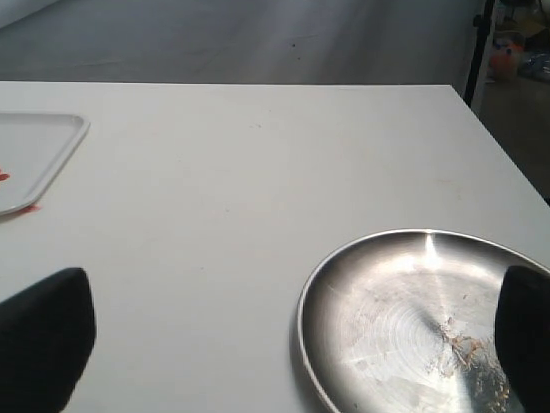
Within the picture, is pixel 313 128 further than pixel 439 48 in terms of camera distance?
No

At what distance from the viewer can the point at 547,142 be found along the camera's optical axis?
7.980 ft

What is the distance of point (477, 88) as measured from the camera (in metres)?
1.359

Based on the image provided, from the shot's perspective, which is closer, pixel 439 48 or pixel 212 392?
pixel 212 392

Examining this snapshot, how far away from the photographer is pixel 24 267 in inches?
15.26

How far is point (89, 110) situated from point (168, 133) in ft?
0.400

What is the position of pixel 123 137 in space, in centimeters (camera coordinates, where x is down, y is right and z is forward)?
(-7.9, -17.2, 56.4)

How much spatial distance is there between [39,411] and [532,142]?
2.722 meters

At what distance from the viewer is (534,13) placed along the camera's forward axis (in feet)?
12.225

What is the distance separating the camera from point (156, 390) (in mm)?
301

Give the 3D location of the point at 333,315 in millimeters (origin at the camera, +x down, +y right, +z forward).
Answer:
(75, 40, 339)

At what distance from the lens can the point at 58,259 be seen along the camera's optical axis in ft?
1.297

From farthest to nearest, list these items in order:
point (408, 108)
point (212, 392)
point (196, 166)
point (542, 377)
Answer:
point (408, 108)
point (196, 166)
point (212, 392)
point (542, 377)

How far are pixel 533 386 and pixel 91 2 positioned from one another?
1257mm

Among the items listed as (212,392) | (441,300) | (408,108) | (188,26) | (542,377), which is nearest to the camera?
(542,377)

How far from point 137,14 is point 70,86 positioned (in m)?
0.570

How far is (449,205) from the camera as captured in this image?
0.462 metres

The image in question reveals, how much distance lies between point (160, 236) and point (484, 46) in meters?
1.171

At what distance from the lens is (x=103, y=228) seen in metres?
0.428

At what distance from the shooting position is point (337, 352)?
0.316 m

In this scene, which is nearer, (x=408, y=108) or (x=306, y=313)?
(x=306, y=313)

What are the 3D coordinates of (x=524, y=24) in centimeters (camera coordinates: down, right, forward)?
(-134.3, 184.0, 358.9)

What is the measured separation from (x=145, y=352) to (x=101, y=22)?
105.3 centimetres
